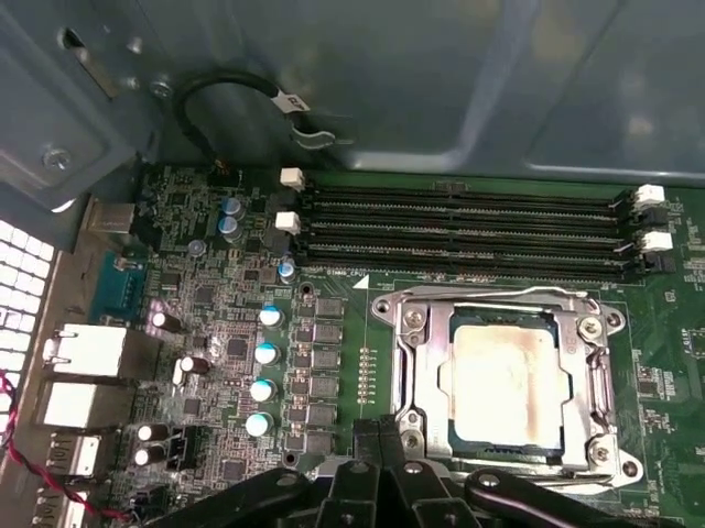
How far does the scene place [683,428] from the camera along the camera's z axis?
0.164 metres

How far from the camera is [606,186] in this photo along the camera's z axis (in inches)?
7.58

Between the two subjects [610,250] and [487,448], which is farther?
[610,250]

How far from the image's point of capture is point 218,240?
191mm

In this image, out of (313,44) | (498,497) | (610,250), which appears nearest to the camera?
(498,497)

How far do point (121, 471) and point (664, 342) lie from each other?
8.56 inches

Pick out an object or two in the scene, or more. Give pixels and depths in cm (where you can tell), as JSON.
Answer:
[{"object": "thin wire lever", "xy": [497, 295]}, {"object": "silver cpu cover", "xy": [424, 364], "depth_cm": 16.7}]

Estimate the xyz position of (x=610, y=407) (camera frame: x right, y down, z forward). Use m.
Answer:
(0.097, 0.052, 0.162)

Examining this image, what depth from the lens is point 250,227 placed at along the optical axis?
19.2 cm

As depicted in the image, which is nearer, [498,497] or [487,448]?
[498,497]

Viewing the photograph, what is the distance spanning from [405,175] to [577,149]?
0.232ft

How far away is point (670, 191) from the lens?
19.4 centimetres

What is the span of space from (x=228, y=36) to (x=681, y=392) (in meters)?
0.208

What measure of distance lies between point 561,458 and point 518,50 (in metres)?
0.139

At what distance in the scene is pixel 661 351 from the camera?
17.3 cm

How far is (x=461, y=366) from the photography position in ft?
0.544

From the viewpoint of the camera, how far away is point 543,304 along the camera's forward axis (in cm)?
17.6

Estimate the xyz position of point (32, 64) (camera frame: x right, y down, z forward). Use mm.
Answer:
(-79, -51, 108)
